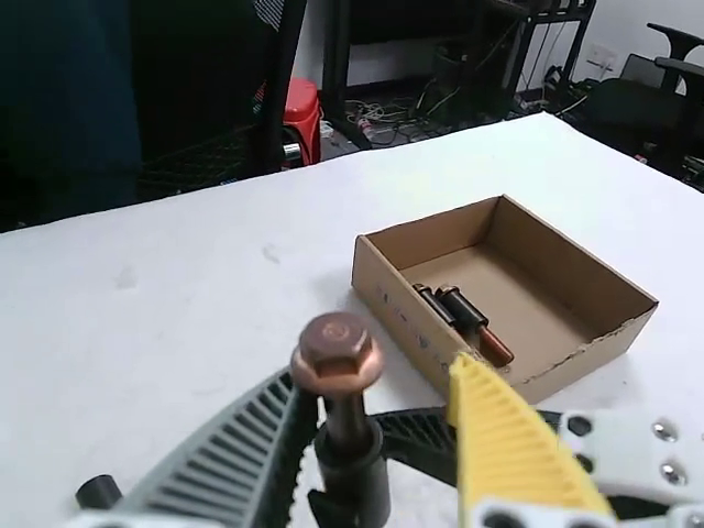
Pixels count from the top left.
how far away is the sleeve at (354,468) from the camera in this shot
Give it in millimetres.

123

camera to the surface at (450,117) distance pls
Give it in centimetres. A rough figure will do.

260

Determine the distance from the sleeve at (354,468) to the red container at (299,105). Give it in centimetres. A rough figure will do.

148

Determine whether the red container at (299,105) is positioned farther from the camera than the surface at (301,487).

Yep

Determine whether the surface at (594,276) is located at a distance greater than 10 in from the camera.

Yep

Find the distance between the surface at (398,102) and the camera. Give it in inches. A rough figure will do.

110

